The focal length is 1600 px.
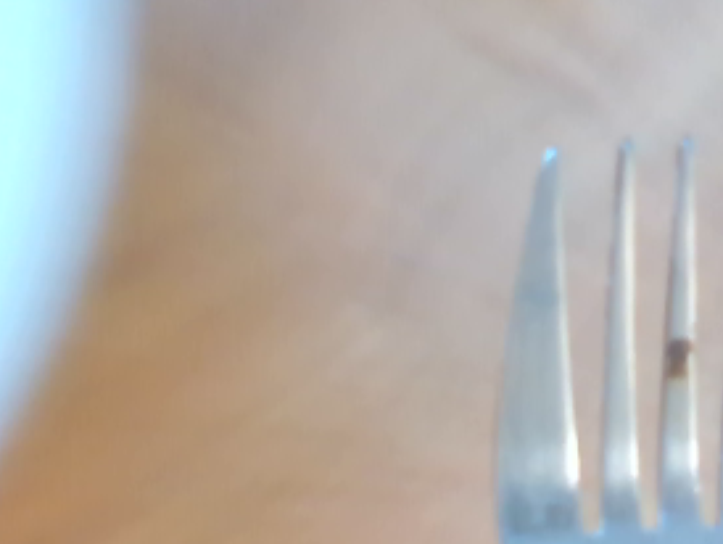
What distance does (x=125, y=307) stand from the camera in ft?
0.796

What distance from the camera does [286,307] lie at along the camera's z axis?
0.797ft

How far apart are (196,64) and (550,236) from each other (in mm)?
60

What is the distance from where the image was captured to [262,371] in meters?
0.242

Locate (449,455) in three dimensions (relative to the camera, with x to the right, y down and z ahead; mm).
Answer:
(13, 28, 242)

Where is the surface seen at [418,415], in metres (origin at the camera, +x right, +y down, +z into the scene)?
(0.009, 0.022, 0.242)

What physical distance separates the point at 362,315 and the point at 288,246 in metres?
0.015

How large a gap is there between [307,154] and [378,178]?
11mm

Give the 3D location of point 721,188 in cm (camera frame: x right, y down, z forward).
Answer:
(5.5, -1.3, 24.4)

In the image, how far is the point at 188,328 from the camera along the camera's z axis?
0.243m

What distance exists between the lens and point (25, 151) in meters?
0.243

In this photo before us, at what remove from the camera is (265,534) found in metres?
0.240

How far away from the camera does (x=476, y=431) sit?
0.242 metres

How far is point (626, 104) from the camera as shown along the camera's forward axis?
0.803ft

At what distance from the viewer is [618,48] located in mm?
245
